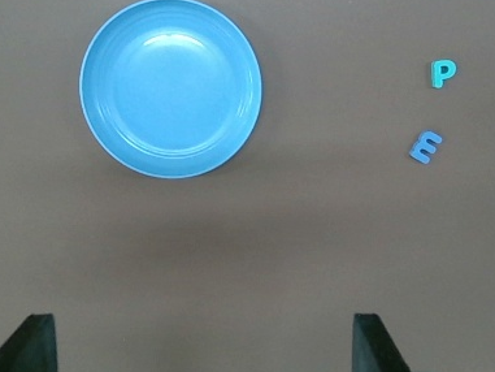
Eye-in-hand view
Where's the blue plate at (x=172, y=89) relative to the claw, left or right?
left
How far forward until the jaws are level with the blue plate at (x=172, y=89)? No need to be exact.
approx. 41 cm
